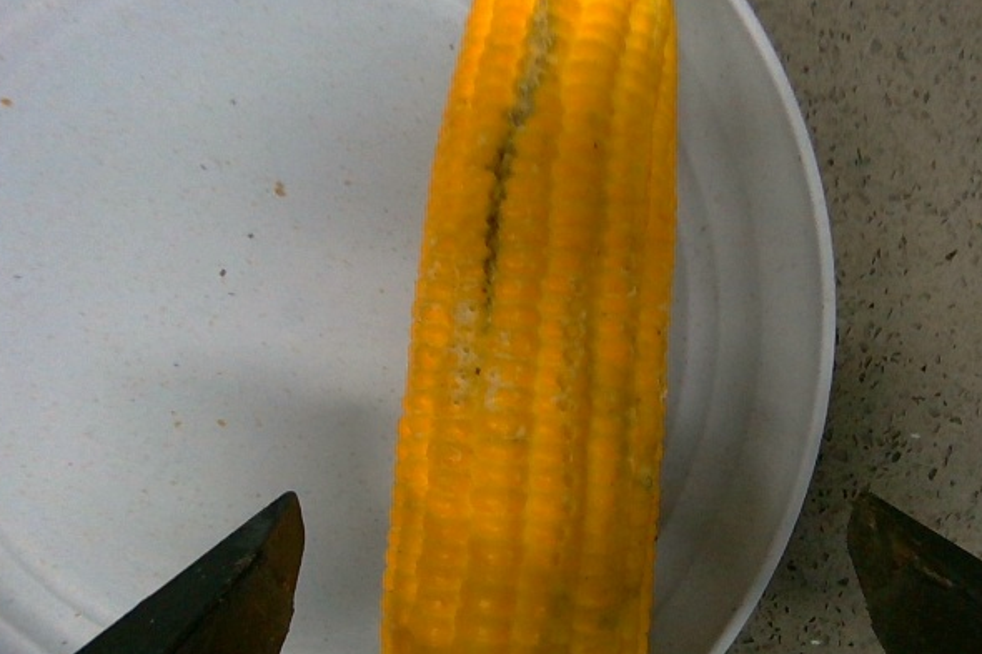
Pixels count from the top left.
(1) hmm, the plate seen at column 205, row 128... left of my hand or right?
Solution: Left
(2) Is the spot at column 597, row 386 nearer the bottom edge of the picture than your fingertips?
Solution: No
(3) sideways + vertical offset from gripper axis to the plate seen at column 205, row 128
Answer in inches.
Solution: Left: 3.0 in, up: 1.6 in
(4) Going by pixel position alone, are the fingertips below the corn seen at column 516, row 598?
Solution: No
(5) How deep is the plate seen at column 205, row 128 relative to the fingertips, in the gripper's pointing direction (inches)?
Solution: 3.1 in
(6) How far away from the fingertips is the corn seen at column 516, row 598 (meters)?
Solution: 0.016 m
